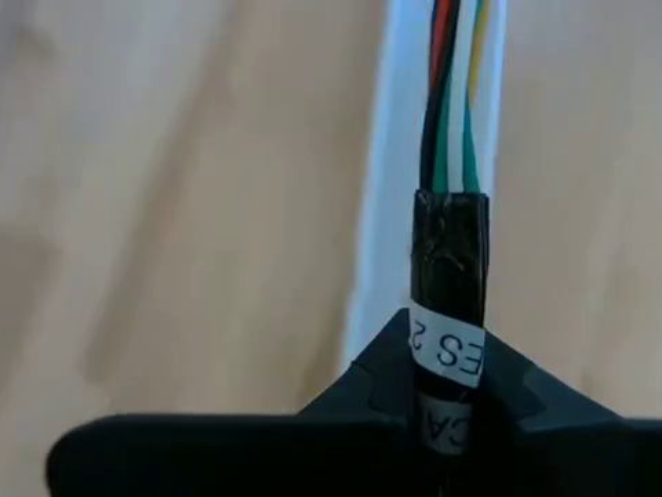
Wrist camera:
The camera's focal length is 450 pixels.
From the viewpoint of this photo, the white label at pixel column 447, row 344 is 2.7 in away.
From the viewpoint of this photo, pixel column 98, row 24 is 9.5 in away.
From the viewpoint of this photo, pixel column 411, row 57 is 9.0 in away.
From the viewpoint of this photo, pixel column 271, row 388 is 8.2 in away.
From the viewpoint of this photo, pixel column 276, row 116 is 9.0 in away.
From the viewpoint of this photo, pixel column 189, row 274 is 8.6 in away.
